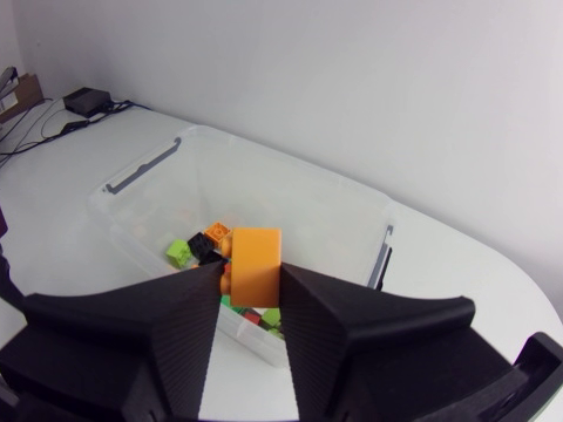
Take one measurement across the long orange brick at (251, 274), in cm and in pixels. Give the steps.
True size ≈ 3.1 cm
Edges: (251, 227), (251, 306)
Size in pixels = 306 - 227 = 79 px
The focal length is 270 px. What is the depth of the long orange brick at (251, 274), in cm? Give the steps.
Distance from the camera = focal length * true size / size in pixels = 270 * 3.1 / 79 = 10.6 cm
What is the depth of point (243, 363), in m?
0.286
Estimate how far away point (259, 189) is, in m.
0.335
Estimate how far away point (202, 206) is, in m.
0.414
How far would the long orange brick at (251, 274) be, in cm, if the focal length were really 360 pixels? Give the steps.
Distance from the camera = focal length * true size / size in pixels = 360 * 3.1 / 79 = 14.1 cm
